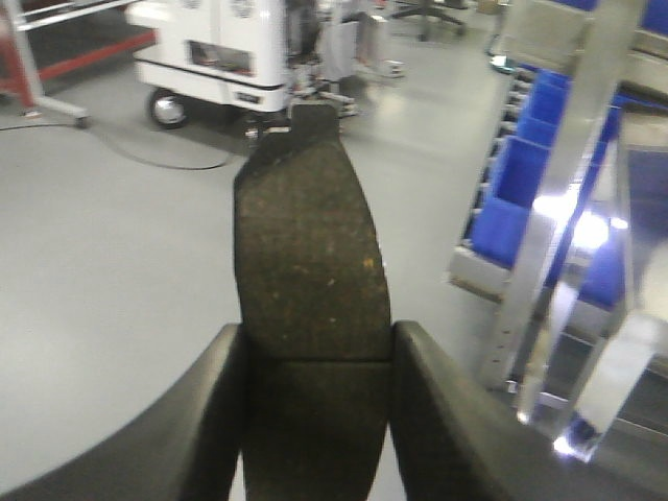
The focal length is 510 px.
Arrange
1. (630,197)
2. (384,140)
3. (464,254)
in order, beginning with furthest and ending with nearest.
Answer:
(384,140) > (464,254) > (630,197)

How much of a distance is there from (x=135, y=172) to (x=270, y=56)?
725mm

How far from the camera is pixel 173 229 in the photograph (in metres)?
1.80

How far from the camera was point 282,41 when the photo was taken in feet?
6.44

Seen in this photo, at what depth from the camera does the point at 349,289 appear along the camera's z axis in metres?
0.11

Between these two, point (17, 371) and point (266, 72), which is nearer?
point (17, 371)

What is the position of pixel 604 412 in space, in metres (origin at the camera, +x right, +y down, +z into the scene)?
(0.336, 0.217, 0.612)

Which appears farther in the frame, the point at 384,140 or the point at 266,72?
the point at 384,140

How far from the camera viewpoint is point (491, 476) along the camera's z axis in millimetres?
64

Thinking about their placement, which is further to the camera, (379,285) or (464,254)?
(464,254)

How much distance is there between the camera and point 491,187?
1146 mm

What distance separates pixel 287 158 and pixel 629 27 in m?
0.84

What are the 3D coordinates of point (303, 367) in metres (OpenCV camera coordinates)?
(-0.004, 0.031, 0.115)

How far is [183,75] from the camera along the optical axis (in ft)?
7.18

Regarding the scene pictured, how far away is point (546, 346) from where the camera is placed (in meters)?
1.01

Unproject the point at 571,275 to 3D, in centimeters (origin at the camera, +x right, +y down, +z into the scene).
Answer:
(43.1, 7.8, 88.9)

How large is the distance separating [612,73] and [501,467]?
895 mm

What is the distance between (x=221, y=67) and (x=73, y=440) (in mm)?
1471

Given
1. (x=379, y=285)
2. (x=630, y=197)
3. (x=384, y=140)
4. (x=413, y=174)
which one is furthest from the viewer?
(x=384, y=140)

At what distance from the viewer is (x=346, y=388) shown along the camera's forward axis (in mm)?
115

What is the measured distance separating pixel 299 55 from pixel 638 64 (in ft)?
5.25

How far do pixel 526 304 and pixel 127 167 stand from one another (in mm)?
1662

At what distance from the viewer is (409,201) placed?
2.05m
